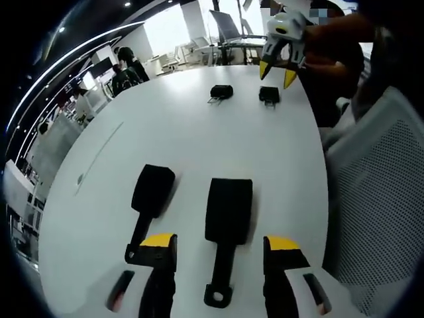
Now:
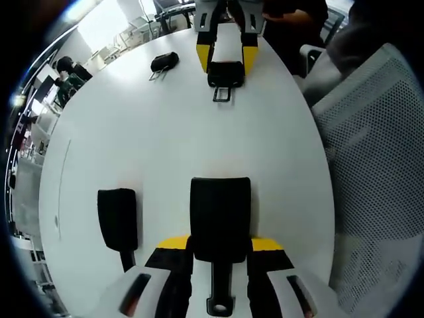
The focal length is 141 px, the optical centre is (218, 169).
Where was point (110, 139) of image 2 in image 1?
[163, 135]
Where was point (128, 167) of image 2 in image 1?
[173, 159]
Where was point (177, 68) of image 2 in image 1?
[231, 99]
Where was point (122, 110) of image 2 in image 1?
[178, 117]
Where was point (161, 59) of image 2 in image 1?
[219, 88]
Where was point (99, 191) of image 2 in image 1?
[146, 165]
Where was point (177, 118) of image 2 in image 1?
[222, 136]
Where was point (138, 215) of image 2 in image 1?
[169, 194]
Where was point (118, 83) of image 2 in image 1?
[178, 95]
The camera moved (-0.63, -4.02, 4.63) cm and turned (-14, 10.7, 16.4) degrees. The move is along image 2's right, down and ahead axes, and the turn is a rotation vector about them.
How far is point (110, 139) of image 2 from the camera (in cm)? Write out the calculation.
Match in image 1: (163, 135)
Lens distortion: too large to triangulate
Estimated depth ~ 18.4 cm
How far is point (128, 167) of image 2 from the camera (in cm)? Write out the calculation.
Match in image 1: (173, 159)
Lens distortion: too large to triangulate
Estimated depth ~ 16.2 cm
